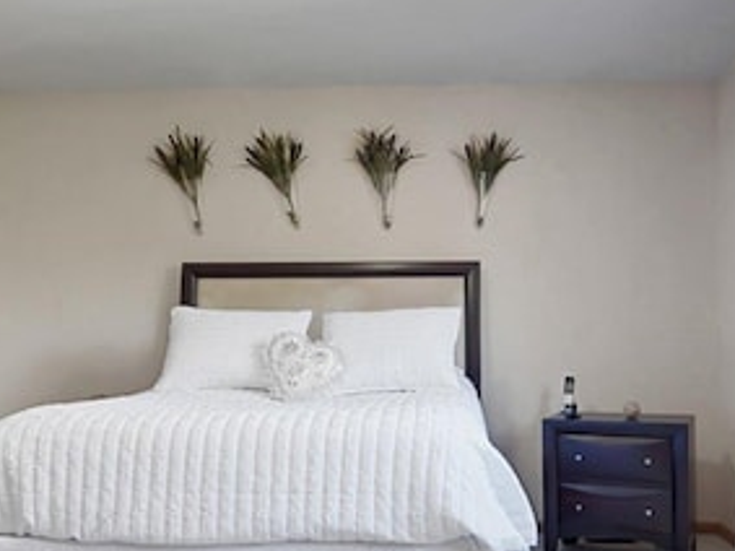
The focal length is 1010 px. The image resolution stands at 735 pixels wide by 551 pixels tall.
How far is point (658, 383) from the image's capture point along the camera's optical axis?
529 cm

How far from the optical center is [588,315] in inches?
209

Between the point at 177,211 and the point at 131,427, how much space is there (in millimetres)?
2710

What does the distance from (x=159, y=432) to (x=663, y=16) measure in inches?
109

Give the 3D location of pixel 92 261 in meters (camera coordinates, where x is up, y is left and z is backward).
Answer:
(0.08, 1.44, -5.20)

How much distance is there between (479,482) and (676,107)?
327 centimetres

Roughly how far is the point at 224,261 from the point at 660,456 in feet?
7.42

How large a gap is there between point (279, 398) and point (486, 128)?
2101 mm

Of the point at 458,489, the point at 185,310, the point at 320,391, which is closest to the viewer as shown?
the point at 458,489

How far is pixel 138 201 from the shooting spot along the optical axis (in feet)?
17.2

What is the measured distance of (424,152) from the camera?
530 centimetres

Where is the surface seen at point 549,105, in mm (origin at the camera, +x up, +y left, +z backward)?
(831, -877, -5356)

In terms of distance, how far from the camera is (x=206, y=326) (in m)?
4.60

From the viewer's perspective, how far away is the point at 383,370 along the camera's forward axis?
444 centimetres

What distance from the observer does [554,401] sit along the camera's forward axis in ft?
17.3

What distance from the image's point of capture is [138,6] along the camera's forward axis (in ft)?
12.9

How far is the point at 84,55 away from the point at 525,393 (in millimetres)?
2701

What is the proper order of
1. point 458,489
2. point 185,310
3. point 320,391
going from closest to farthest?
point 458,489 < point 320,391 < point 185,310

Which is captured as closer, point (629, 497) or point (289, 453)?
point (289, 453)

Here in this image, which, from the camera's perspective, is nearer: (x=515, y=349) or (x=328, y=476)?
(x=328, y=476)

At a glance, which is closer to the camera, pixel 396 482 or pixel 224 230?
pixel 396 482

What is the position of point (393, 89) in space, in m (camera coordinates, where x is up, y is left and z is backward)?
(0.93, -0.11, -5.30)

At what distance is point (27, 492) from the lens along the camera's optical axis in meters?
2.54
